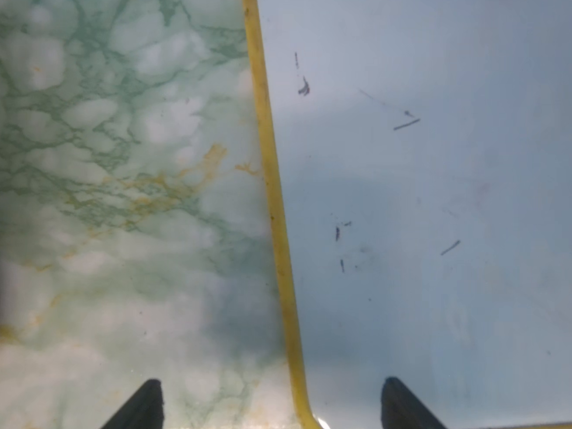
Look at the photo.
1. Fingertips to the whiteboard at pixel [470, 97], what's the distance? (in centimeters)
12 cm.
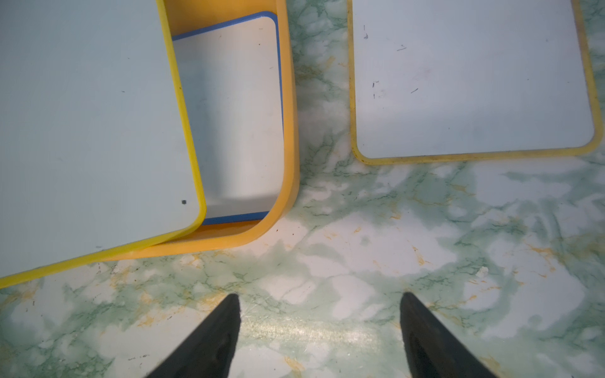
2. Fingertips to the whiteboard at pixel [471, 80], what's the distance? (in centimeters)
24 cm.
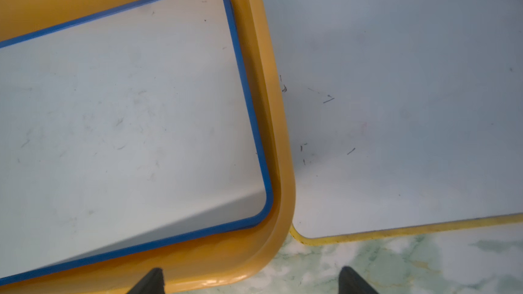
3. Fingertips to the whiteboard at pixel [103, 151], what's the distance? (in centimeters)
17 cm.
